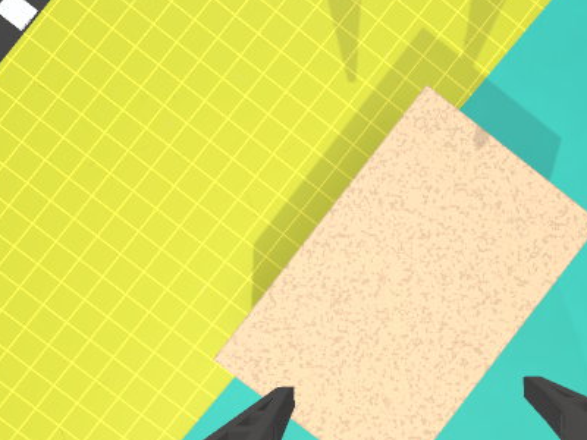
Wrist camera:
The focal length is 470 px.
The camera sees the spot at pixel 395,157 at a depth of 25.7 cm.
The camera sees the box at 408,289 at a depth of 25.6 cm.
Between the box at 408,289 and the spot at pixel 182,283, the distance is 18.8 cm.
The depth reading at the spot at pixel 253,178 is 36.7 cm.
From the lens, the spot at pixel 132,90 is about 38.0 cm away.
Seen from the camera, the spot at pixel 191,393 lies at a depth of 37.3 cm.
